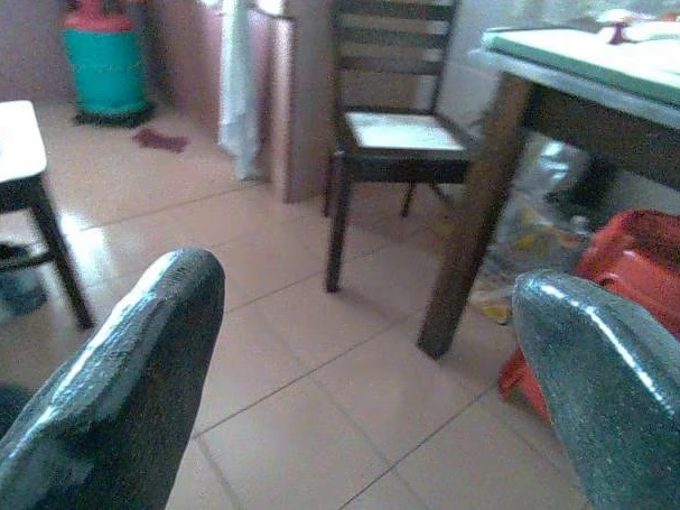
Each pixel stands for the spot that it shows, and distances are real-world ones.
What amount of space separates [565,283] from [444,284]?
0.905 m

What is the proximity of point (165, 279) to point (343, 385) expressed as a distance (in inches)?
37.88

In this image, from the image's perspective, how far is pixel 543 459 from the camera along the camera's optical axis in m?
0.913

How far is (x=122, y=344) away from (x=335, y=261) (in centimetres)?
110.1

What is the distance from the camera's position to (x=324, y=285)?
1246 millimetres

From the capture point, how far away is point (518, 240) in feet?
3.559

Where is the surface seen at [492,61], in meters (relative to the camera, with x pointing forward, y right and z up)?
(0.714, 0.241, 0.307)

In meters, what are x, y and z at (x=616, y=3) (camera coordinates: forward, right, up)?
(1.066, 0.655, 0.595)

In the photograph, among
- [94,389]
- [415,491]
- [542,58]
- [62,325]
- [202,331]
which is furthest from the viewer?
[62,325]

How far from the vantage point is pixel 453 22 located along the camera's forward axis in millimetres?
1236

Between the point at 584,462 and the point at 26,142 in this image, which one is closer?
the point at 584,462

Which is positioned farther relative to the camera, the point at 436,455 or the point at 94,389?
the point at 436,455

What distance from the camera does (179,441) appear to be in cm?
8.0

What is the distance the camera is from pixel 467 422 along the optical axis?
961 millimetres

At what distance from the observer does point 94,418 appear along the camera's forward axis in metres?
0.057

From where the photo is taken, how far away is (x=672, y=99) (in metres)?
0.541

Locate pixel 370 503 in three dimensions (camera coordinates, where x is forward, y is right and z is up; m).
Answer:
(0.823, 0.055, -0.450)

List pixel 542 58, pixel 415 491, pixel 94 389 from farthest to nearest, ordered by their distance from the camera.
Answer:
pixel 415 491, pixel 542 58, pixel 94 389

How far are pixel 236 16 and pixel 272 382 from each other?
1.031m

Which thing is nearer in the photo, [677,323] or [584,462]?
[584,462]

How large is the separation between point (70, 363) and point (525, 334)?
0.084m

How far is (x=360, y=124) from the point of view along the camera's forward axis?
1.156 m

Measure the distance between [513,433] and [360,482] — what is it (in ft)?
1.132
